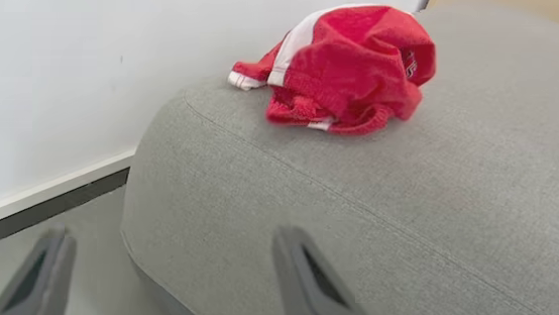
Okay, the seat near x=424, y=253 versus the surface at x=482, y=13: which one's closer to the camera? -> seat near x=424, y=253
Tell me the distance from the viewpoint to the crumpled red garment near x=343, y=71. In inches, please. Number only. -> 18.6
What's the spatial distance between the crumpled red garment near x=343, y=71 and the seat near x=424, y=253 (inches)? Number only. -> 6.8
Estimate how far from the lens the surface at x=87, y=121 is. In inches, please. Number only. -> 29.6
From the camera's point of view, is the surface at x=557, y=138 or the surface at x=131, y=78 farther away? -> surface at x=131, y=78
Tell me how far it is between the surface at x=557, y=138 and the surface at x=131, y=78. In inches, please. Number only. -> 22.6
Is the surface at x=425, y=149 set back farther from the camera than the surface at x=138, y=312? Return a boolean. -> false
